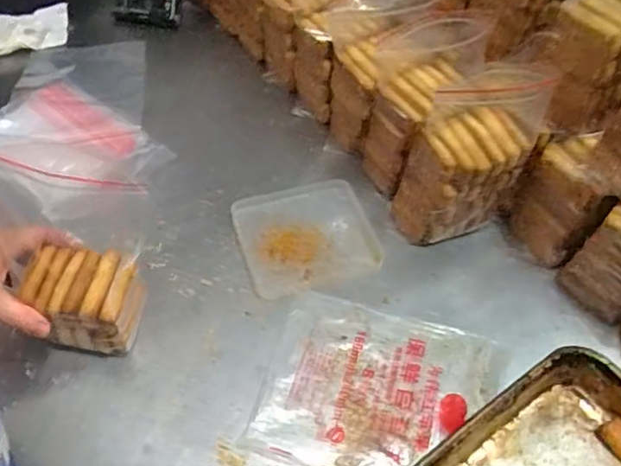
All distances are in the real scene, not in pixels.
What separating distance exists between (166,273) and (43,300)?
13.3 cm

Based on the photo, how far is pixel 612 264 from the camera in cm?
56.6

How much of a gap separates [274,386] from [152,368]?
11.9cm

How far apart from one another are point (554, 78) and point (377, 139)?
20.3 cm

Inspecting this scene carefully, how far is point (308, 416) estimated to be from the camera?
536 millimetres

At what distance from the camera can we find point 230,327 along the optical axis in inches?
23.23

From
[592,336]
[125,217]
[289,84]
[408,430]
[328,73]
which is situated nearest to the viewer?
[408,430]

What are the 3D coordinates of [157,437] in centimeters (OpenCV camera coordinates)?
(-13.8, 18.4, 52.5)

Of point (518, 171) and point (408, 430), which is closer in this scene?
point (408, 430)

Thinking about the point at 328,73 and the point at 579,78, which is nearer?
the point at 579,78

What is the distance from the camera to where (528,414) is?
0.54m

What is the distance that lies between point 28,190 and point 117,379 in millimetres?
281

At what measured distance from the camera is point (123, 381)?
0.55 metres

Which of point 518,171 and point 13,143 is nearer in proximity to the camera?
point 518,171

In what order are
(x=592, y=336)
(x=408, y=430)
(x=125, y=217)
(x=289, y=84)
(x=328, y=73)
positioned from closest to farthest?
1. (x=408, y=430)
2. (x=592, y=336)
3. (x=125, y=217)
4. (x=328, y=73)
5. (x=289, y=84)

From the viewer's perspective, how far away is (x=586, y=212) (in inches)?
23.08

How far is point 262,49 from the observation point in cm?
85.2

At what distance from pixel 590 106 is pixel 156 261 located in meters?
0.47

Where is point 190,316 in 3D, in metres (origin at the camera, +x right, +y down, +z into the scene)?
(-0.123, 0.086, 0.597)

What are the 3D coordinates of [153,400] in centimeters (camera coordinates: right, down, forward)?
(-14.7, 15.6, 54.3)

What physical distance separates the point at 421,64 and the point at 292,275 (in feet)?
0.90

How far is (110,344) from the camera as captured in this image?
0.55 meters

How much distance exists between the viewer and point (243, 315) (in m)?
0.60
